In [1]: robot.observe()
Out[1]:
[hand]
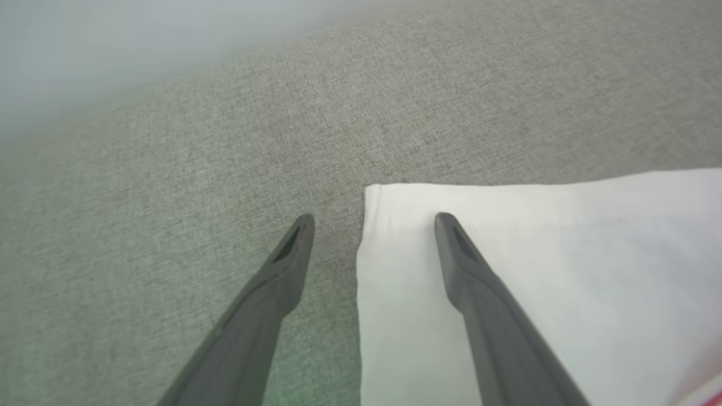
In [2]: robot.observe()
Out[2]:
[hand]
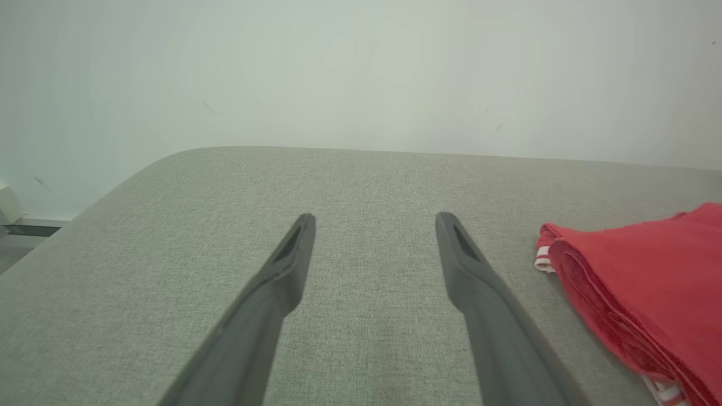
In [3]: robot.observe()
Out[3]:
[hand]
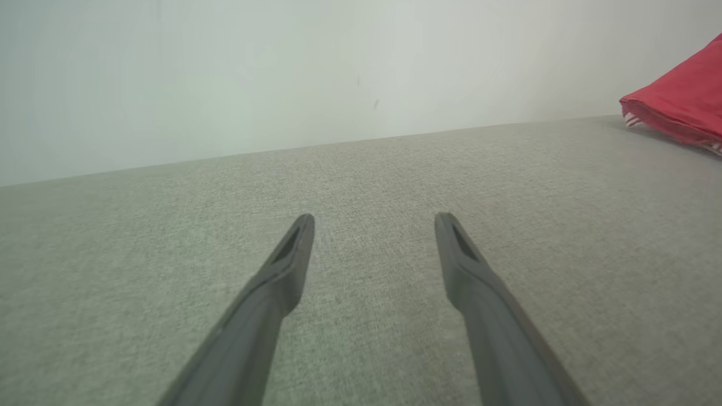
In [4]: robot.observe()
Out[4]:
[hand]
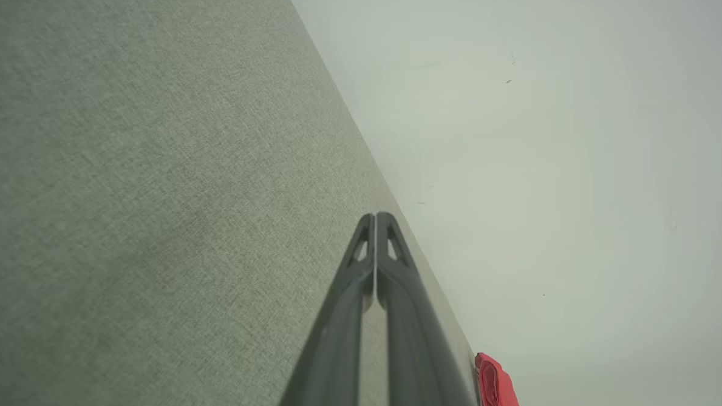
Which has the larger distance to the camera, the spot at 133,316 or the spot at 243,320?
The spot at 243,320.
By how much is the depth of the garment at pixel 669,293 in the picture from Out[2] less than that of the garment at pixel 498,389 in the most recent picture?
0.397 m.
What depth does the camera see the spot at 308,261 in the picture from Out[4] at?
Around 0.244 m.
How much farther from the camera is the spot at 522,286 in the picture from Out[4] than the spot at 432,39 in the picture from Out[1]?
0.601 m.
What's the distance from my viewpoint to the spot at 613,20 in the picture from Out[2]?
Around 0.500 m.
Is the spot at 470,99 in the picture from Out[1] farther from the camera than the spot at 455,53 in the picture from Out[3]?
No.
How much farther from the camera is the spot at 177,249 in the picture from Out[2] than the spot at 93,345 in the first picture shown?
0.162 m.
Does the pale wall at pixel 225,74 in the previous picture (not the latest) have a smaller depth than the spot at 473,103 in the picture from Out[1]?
No.
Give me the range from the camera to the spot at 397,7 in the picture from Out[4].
Around 0.514 m.
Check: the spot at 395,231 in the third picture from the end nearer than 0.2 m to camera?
No.
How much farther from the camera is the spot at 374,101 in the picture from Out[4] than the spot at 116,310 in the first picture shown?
0.491 m.
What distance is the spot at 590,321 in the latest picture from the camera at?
Around 0.775 m.
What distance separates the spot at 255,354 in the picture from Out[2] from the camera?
Around 0.064 m.
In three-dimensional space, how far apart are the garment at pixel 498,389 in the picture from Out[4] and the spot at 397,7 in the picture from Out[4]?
Around 0.758 m.
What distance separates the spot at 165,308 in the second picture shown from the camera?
Around 0.210 m.
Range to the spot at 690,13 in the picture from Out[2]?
Around 0.483 m.
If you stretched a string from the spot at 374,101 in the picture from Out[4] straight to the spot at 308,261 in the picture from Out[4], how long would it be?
Around 0.435 m.
